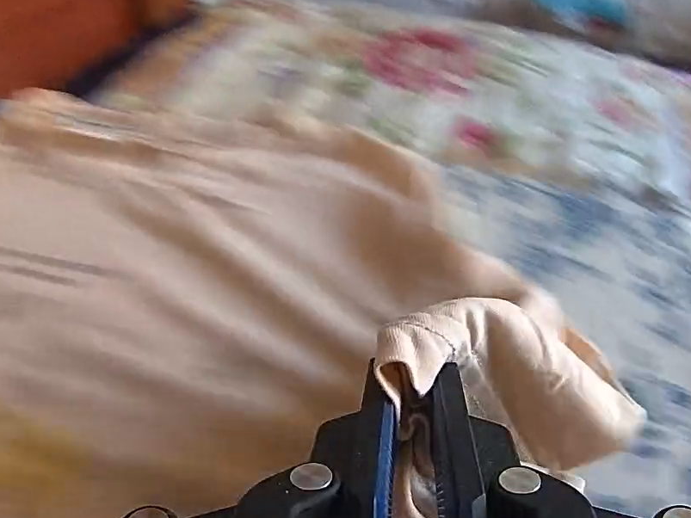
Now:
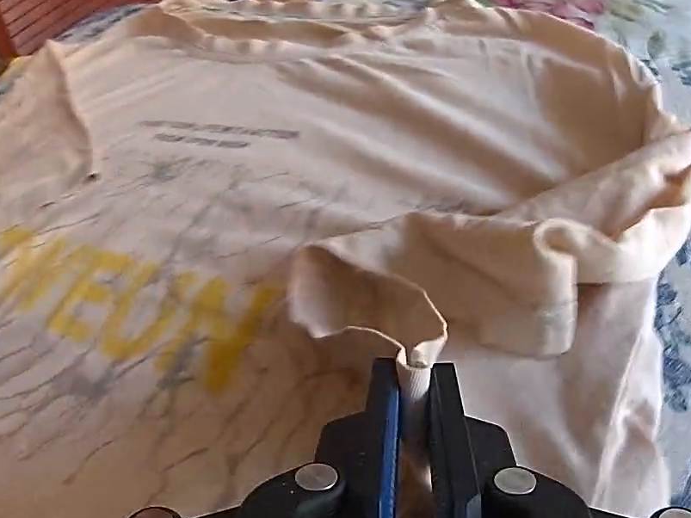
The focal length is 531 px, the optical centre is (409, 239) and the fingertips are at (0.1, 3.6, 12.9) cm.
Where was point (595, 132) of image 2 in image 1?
[397, 265]
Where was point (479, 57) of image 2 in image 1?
[295, 185]
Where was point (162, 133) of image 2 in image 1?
[6, 263]
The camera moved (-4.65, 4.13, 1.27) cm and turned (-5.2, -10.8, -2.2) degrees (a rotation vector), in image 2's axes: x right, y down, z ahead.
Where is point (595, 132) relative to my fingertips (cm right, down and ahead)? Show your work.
Same point in image 1: (397, 265)
Lens distortion: too large to triangulate
Depth ≈ 22.9 cm
Right of the camera ≈ 8.5 cm
Down from the camera ≈ -4.9 cm
Offset = (right, down, depth) - fingertips = (8.5, -4.9, 22.9) - (0.1, 3.6, 12.9) = (8.4, -8.5, 10.0) cm
Would closing now pinch that exact spot? no
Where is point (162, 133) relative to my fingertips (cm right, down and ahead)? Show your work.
Same point in image 1: (6, 263)
Lens distortion: too large to triangulate
Depth ≈ 27.3 cm
Right of the camera ≈ -14.0 cm
Down from the camera ≈ -6.0 cm
Offset = (right, down, depth) - fingertips = (-14.0, -6.0, 27.3) - (0.1, 3.6, 12.9) = (-14.1, -9.6, 14.4) cm
Would closing now pinch that exact spot? no
